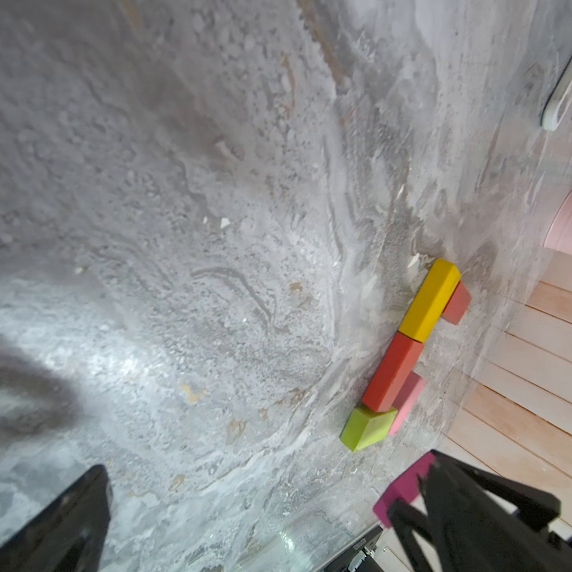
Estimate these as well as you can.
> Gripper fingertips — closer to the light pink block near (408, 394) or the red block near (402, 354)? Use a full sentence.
Of the light pink block near (408, 394) and the red block near (402, 354), the one closer to the gripper's fingertips is the red block.
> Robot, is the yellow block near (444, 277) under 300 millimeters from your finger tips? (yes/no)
Yes
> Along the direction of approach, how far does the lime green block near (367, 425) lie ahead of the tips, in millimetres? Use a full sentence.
The gripper's remaining advance to be level with the lime green block near (367, 425) is 116 millimeters.
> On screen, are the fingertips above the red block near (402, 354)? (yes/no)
No.
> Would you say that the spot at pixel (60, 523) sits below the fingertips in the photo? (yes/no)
Yes.
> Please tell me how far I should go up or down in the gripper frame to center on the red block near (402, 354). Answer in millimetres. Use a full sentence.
The gripper's vertical error to the red block near (402, 354), expressed in its own frame, is 61 millimeters down.
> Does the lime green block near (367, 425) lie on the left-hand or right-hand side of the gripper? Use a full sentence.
Measured against the claw, the lime green block near (367, 425) lies right.
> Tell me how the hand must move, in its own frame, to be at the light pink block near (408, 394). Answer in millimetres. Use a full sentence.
In the gripper's frame, the offset from the fingertips to the light pink block near (408, 394) is 126 millimeters to the right, 118 millimeters down and 155 millimeters forward.
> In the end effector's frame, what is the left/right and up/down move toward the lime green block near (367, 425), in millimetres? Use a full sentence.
In the gripper's frame, pointing the fingers straight at the lime green block near (367, 425) calls for a shift of 77 millimeters to the right and 110 millimeters down.
